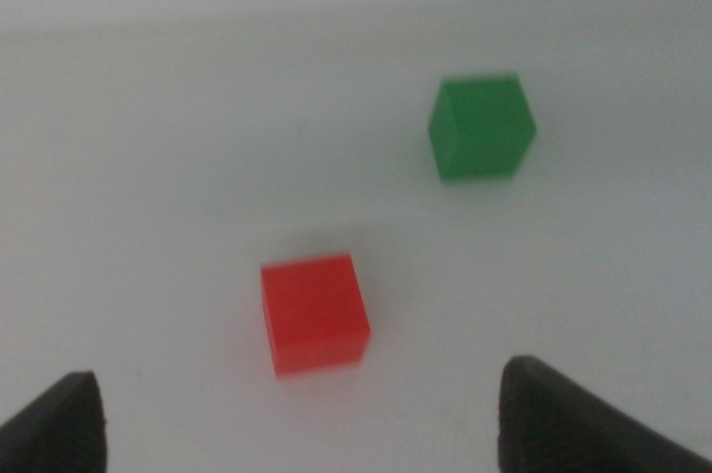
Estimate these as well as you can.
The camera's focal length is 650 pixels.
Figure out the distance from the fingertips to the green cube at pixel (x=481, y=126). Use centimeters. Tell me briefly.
33 centimeters in a straight line.
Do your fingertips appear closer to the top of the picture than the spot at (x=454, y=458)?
Yes.
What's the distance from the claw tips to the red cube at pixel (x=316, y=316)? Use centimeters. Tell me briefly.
Something like 21 centimeters.
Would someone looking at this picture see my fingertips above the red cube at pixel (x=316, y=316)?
No.
